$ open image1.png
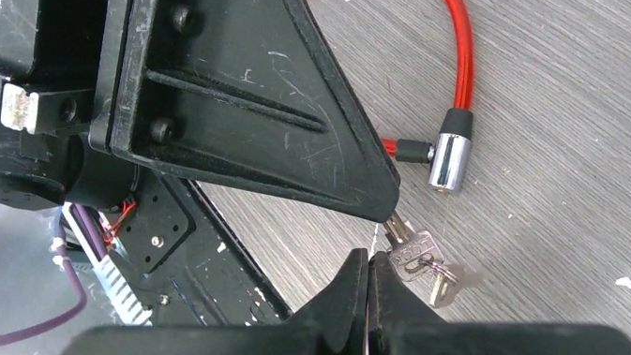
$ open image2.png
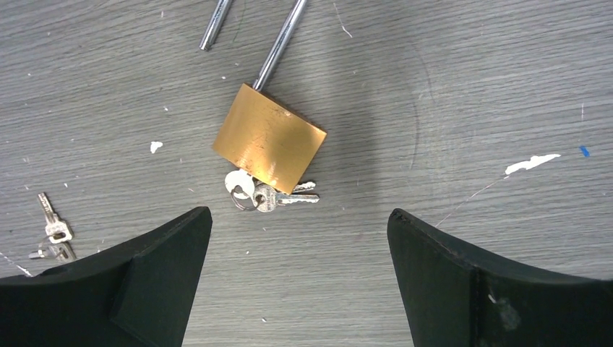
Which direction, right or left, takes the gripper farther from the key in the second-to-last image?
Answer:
left
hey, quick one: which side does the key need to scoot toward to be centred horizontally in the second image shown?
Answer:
right
